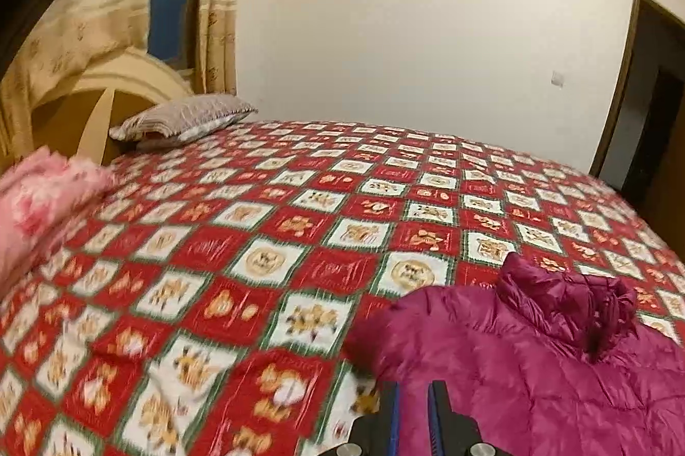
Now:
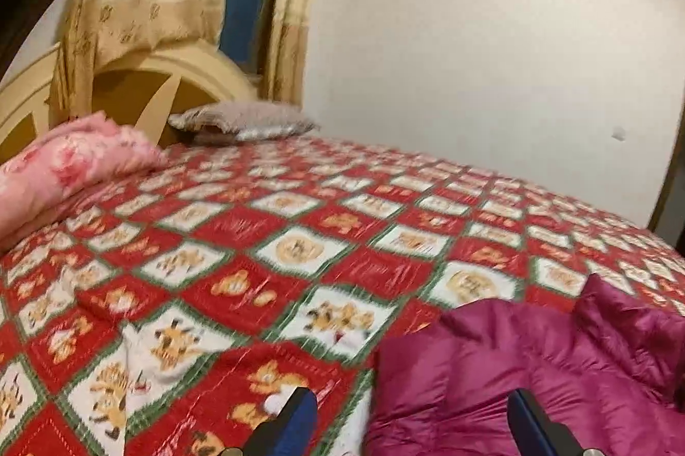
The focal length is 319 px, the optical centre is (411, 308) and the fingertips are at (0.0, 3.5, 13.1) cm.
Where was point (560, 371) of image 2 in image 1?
[485, 336]
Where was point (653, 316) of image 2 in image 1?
[563, 285]
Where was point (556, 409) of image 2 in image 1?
[482, 369]
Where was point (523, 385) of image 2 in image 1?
[453, 354]
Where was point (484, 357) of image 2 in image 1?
[426, 333]
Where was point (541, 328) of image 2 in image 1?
[467, 305]
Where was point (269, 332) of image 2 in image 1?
[261, 341]
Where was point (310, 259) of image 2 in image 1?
[277, 268]
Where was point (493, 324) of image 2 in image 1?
[429, 307]
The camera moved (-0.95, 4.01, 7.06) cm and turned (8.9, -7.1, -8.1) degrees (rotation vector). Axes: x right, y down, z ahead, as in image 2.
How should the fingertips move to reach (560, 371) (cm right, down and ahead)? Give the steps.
Same point in image 1: (485, 336)
Lens distortion: too large to triangulate
Depth by eye ≈ 19.1 cm
Right of the camera ≈ 9.8 cm
Down from the camera ≈ 4.2 cm
Offset = (right, down, depth) - fingertips = (9.8, 4.2, 19.1) - (0.0, 3.5, 13.1) = (9.8, 0.7, 6.0) cm
Is that point where the fingertips would close? no
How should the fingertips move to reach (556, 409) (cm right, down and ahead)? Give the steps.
Same point in image 1: (482, 369)
Lens distortion: too large to triangulate
Depth by eye ≈ 16.6 cm
Right of the camera ≈ 8.5 cm
Down from the camera ≈ 5.9 cm
Offset = (right, down, depth) - fingertips = (8.5, 5.9, 16.6) - (0.0, 3.5, 13.1) = (8.5, 2.4, 3.5) cm
Is that point where the fingertips would close? no
